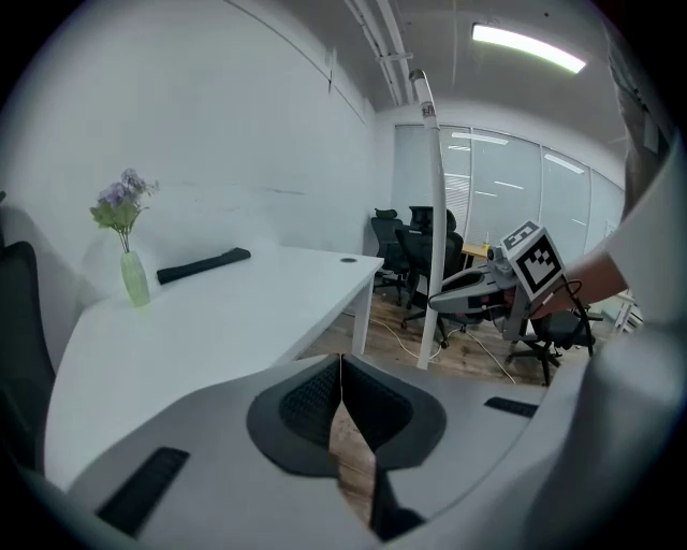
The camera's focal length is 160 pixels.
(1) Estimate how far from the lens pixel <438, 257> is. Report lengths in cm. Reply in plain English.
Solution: The camera is 22.5 centimetres from pixel <438, 257>.
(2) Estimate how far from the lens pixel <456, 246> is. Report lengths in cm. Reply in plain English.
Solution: The camera is 78.4 centimetres from pixel <456, 246>.
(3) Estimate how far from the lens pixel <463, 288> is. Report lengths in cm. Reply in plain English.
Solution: The camera is 20.4 centimetres from pixel <463, 288>.
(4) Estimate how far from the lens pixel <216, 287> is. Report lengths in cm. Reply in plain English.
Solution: The camera is 35.3 centimetres from pixel <216, 287>.
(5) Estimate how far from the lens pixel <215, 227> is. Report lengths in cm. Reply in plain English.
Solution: The camera is 55.3 centimetres from pixel <215, 227>.
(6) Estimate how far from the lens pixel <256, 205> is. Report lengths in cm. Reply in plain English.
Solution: The camera is 70.1 centimetres from pixel <256, 205>.
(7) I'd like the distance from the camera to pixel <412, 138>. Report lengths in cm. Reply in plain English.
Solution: Roughly 174.2 centimetres from the viewpoint.
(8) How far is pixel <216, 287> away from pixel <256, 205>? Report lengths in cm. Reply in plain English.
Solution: About 52.1 centimetres, straight-line.
